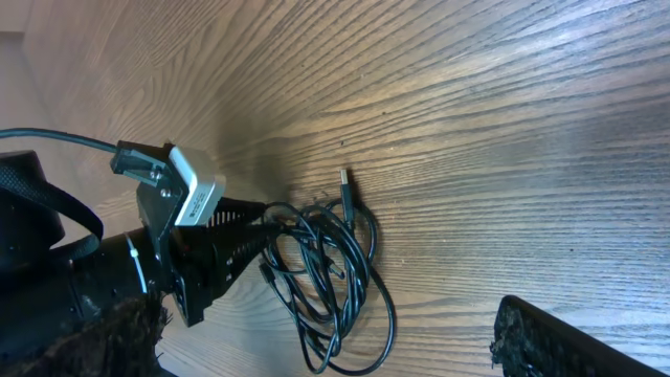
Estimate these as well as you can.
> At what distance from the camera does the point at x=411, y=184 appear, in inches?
9.8
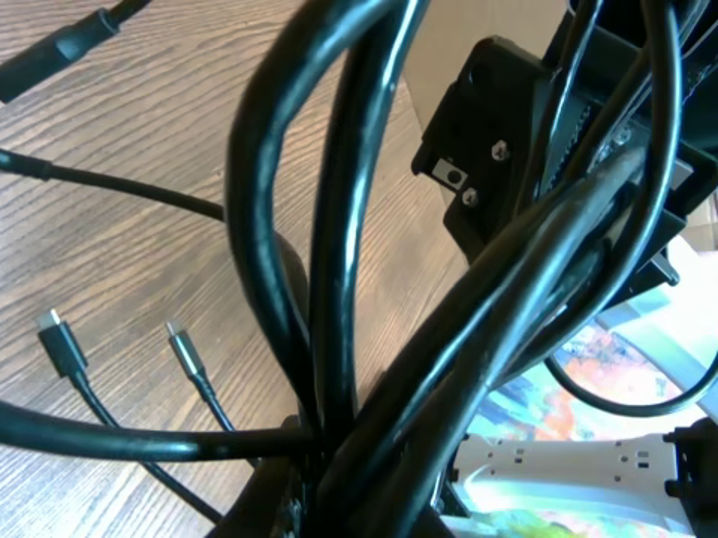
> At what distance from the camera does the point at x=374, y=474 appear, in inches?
2.7
